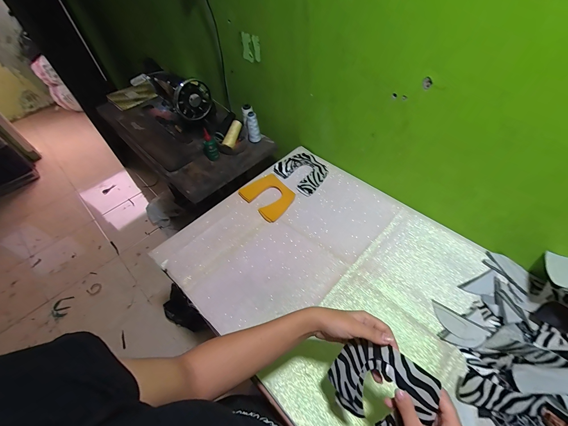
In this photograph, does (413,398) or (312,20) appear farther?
(312,20)

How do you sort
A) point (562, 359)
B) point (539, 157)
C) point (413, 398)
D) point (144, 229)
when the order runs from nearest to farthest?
point (413, 398)
point (562, 359)
point (539, 157)
point (144, 229)

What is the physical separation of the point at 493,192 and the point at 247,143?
767mm

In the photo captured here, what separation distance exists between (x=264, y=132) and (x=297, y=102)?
268 mm

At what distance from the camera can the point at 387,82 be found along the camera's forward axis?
1.994ft

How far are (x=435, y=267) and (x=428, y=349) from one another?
199 millimetres

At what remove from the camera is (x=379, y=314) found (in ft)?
1.938

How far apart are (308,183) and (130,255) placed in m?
1.371

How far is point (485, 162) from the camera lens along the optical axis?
578 mm

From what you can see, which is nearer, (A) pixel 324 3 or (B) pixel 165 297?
(A) pixel 324 3

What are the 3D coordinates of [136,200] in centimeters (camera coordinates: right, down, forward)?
(-114.2, -9.3, 202.5)

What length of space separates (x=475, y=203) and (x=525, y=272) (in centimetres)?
19.0

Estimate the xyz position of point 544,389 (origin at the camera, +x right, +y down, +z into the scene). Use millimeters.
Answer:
(427, 289, 429)

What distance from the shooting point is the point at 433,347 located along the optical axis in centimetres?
54.3

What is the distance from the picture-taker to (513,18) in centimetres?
40.5

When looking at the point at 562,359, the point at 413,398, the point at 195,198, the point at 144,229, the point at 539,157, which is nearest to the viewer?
the point at 413,398

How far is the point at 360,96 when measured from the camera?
697mm

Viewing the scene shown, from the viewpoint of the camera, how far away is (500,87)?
1.542 ft

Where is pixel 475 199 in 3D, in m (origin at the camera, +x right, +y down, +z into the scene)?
(0.470, -0.034, 0.644)

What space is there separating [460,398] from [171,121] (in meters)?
1.230

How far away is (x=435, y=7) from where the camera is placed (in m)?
0.460

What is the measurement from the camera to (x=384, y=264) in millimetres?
664
